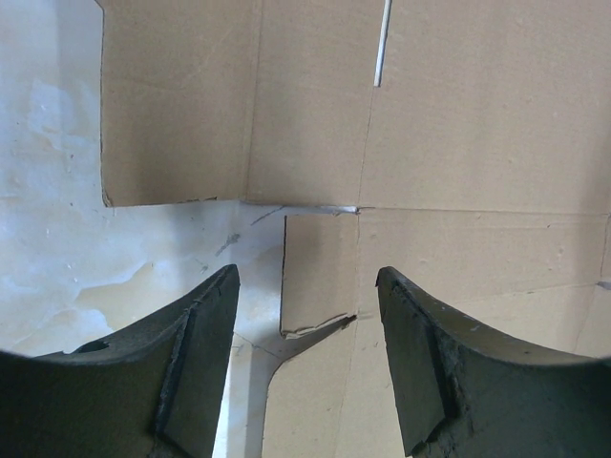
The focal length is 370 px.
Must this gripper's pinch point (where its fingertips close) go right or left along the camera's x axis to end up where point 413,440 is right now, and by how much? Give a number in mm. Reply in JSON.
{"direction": "right", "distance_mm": 28}

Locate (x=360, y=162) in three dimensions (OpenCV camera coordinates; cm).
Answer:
(2.5, -3.4, 18.9)

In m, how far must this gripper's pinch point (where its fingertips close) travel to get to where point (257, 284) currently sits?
0.041

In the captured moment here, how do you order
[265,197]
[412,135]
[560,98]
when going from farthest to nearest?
[560,98] > [412,135] > [265,197]

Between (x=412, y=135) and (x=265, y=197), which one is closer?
(x=265, y=197)

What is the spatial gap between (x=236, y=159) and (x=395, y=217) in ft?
0.312

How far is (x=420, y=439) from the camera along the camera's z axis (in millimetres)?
96

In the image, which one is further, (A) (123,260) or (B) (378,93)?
(B) (378,93)

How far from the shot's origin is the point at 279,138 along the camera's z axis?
0.167m

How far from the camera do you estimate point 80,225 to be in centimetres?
14.0

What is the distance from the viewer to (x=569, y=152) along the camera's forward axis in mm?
267

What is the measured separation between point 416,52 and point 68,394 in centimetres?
19.9

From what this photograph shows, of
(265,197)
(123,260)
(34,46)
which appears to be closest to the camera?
(34,46)

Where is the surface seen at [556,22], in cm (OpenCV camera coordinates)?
(15.3, -12.9, 23.0)

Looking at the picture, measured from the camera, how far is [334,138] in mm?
179

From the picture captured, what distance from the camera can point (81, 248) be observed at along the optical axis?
142 millimetres

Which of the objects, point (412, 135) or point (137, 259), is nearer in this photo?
point (137, 259)

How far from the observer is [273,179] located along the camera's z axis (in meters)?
0.171

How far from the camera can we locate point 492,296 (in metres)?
0.265

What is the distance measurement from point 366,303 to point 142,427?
158 millimetres

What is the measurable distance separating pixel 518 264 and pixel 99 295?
0.267 meters

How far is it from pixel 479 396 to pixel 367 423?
200 mm

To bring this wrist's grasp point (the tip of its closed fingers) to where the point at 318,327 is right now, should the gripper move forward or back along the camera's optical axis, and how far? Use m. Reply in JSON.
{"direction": "forward", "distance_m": 0.052}

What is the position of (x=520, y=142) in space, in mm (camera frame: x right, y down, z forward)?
(137, -57, 241)

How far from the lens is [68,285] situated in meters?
0.143

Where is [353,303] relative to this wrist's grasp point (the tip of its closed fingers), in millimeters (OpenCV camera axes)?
(23, 22, 60)

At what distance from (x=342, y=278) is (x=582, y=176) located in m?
0.218
